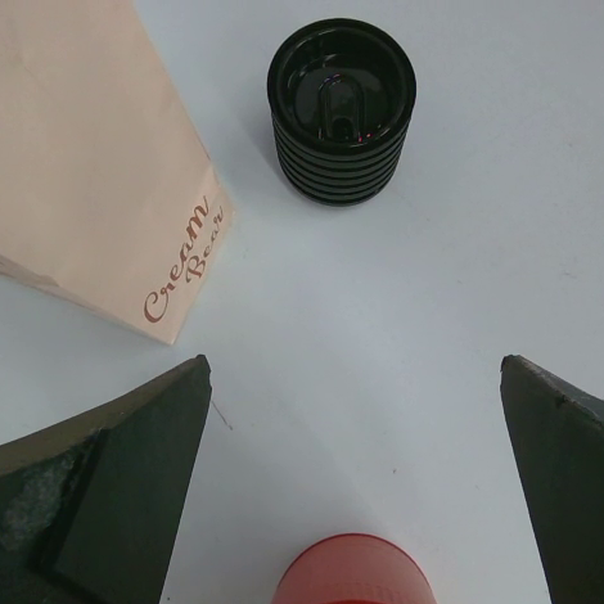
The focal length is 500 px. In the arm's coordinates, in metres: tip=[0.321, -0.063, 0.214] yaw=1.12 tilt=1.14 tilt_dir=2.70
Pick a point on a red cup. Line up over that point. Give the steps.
Red cup: at (352, 575)
Where the gripper would land: (362, 414)
Gap right in the picture ≈ -0.004 m
Gap up in the picture ≈ -0.080 m
Picture right, in the arm's axes = (cos(yaw), sin(yaw)) = (cos(1.12), sin(1.12)) = (0.436, 0.900)
Picture up, in the arm's axes = (-sin(yaw), cos(yaw)) = (-0.900, 0.436)
Move = gap right * picture right + gap up * picture up = -0.004 * (0.436, 0.900) + (-0.080) * (-0.900, 0.436) = (0.070, -0.038) m
Target = tip + move = (0.321, -0.063) + (0.070, -0.038) = (0.391, -0.101) m
Length of the move = sqrt(0.070^2 + (-0.038)^2) = 0.080 m
Already lined up (within 0.02 m)? 0.080 >= 0.02, so no
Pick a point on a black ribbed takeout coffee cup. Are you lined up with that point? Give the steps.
Black ribbed takeout coffee cup: at (342, 86)
Where the gripper would land: (362, 414)
Gap right in the picture ≈ -0.010 m
Gap up in the picture ≈ 0.201 m
Picture right, in the arm's axes = (cos(yaw), sin(yaw)) = (cos(1.12), sin(1.12)) = (0.436, 0.900)
Picture up, in the arm's axes = (-sin(yaw), cos(yaw)) = (-0.900, 0.436)
Move = gap right * picture right + gap up * picture up = -0.010 * (0.436, 0.900) + 0.201 * (-0.900, 0.436) = (-0.185, 0.079) m
Target = tip + move = (0.321, -0.063) + (-0.185, 0.079) = (0.136, 0.016) m
Length of the move = sqrt((-0.185)^2 + 0.079^2) = 0.201 m
Lined up (within 0.02 m)? 0.201 >= 0.02, so no
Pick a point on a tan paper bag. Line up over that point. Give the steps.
Tan paper bag: at (85, 193)
Where the gripper would land: (362, 414)
Gap right in the picture ≈ -0.114 m
Gap up in the picture ≈ 0.082 m
Picture right, in the arm's axes = (cos(yaw), sin(yaw)) = (cos(1.12), sin(1.12)) = (0.436, 0.900)
Picture up, in the arm's axes = (-sin(yaw), cos(yaw)) = (-0.900, 0.436)
Move = gap right * picture right + gap up * picture up = -0.114 * (0.436, 0.900) + 0.082 * (-0.900, 0.436) = (-0.124, -0.067) m
Target = tip + move = (0.321, -0.063) + (-0.124, -0.067) = (0.197, -0.130) m
Length of the move = sqrt((-0.124)^2 + (-0.067)^2) = 0.141 m
Already lined up (within 0.02 m)? 0.141 >= 0.02, so no
